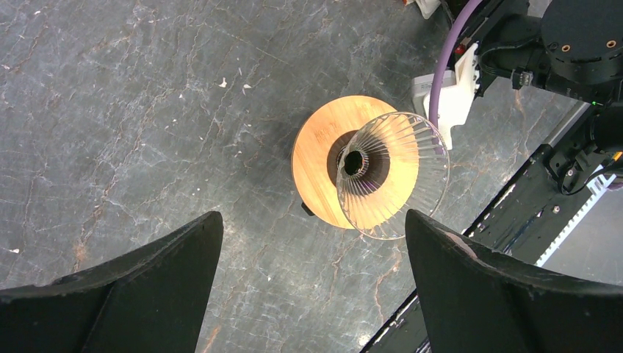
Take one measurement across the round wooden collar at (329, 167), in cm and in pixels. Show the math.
Physical span ≈ 10.9 cm
Opposite edges: (313, 212), (356, 96)
Span in the image = √((356 − 313)² + (212 − 96)²) = 124 px
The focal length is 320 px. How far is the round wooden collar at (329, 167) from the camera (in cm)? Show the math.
Depth = focal length × physical span ÷ span in the image = 320 × 10.9 ÷ 124 = 28.1 cm
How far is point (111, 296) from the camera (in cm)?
6.8
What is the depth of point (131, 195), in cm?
33.4
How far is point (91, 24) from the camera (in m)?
0.310
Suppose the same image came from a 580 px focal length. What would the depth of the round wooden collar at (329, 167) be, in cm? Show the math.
Depth = focal length × physical span ÷ span in the image = 580 × 10.9 ÷ 124 = 51.0 cm
